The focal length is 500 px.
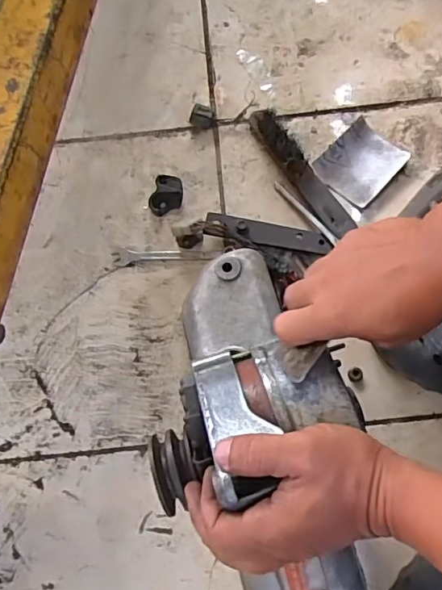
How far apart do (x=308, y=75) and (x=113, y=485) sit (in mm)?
578

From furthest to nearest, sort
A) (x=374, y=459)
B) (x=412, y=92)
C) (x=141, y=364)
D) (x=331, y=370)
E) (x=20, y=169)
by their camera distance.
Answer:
(x=412, y=92) > (x=141, y=364) > (x=20, y=169) > (x=331, y=370) > (x=374, y=459)

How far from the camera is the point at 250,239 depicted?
61.3cm

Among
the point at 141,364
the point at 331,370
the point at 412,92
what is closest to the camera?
the point at 331,370

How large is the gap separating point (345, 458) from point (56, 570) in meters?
0.40

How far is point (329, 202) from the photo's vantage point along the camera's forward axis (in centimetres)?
61.6

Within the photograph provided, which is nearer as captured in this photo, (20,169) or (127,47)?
(20,169)

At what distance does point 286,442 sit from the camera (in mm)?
300

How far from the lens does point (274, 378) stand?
373 mm

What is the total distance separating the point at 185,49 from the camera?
709 millimetres

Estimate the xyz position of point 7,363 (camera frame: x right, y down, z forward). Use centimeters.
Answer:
(-24.9, 7.9, 60.8)

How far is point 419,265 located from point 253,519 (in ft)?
0.60

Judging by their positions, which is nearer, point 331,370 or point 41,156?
point 331,370

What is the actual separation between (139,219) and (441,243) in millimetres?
433

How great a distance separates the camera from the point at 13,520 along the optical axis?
0.56 meters

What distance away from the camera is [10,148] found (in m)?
0.49

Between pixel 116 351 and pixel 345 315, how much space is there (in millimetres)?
354

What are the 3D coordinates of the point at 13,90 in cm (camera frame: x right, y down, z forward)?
(-20.9, -20.6, 50.6)

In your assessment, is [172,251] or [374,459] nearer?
[374,459]

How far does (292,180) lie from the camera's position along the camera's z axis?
0.63 metres

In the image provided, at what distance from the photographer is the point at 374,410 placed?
22.42 inches

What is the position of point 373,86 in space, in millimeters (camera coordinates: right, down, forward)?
(213, -290, 675)

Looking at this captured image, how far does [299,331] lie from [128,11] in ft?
2.05
